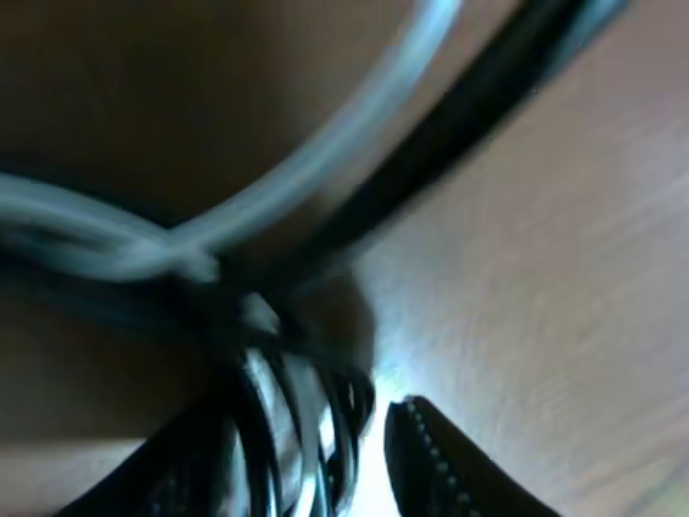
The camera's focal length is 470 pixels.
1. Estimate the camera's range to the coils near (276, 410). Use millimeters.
About 94 millimeters.
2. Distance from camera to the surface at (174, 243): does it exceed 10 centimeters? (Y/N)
N.
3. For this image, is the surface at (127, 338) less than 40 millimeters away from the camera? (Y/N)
N.
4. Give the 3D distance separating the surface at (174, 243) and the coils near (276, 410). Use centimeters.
About 4.0 centimeters.
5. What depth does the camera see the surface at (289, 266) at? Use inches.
About 3.4 inches.
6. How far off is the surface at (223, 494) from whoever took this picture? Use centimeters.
About 9.4 centimeters.
